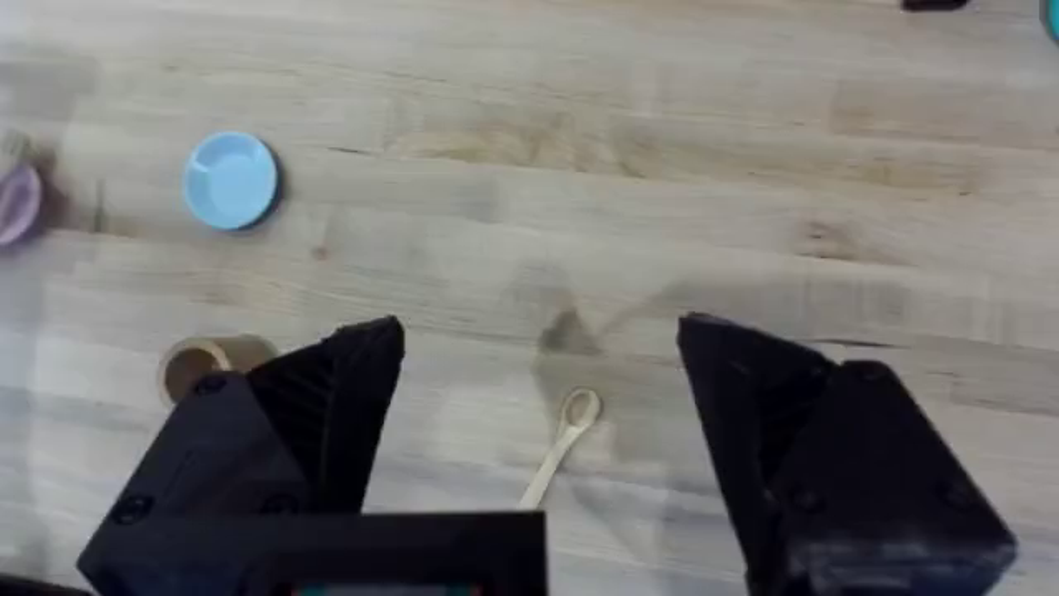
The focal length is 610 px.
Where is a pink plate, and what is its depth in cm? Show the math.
Pixel: (20, 187)
Edge pixels: (21, 166), (21, 237)
Size in the image = 237 - 166 = 71 px
True size ≈ 6.0 cm
Distance from the camera = focal length × true size / size in the image = 610 × 6.0 / 71 = 51.5 cm
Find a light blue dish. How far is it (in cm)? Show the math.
Pixel: (229, 173)
Edge pixels: (230, 133), (230, 229)
Size in the image = 229 - 133 = 96 px
True size ≈ 7.8 cm
Distance from the camera = focal length × true size / size in the image = 610 × 7.8 / 96 = 49.6 cm
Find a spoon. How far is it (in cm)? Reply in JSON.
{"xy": [583, 406], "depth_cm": 44.9}
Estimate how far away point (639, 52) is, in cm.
46.2
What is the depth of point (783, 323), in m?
0.437
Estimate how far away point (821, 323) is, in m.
0.434
